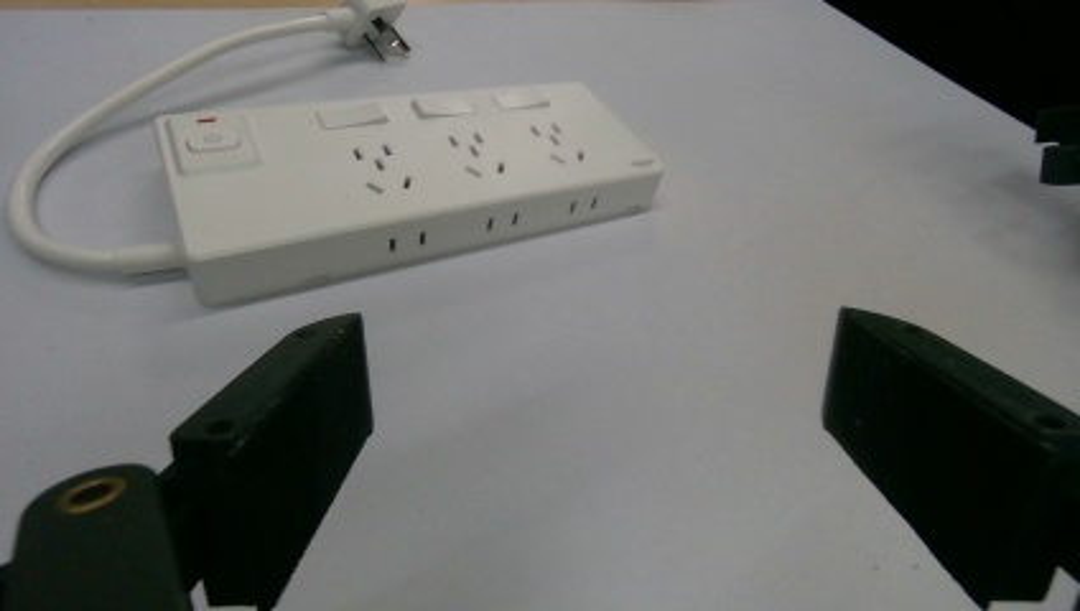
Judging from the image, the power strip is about 20.9cm long.
